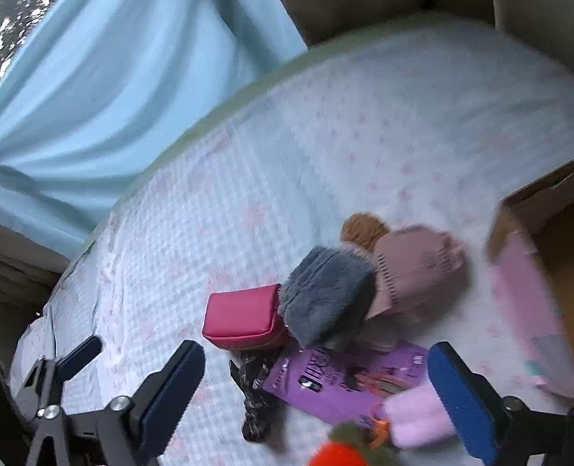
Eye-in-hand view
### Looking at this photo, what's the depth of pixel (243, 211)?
Depth: 415 mm.

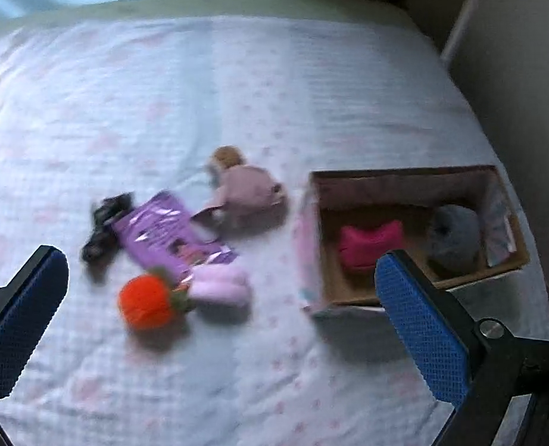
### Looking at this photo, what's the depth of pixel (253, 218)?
Depth: 556 mm.

